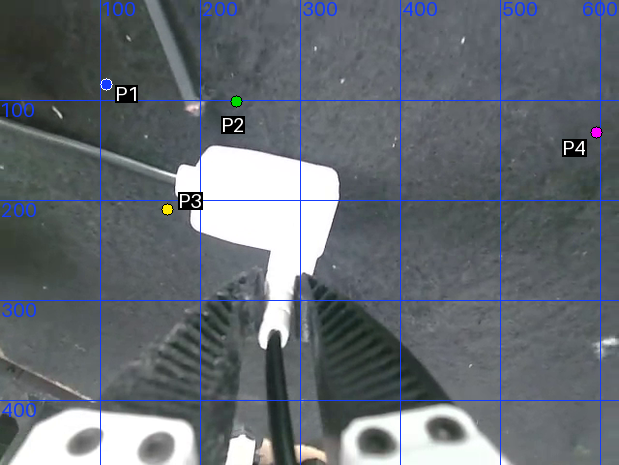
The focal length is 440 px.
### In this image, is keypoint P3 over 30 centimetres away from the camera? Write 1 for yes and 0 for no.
0

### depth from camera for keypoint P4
About 14.7 centimetres

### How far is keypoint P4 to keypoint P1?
About 16.5 centimetres

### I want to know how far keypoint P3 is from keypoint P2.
About 5.4 centimetres

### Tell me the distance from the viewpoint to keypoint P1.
About 14.8 centimetres

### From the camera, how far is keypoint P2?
About 14.9 centimetres

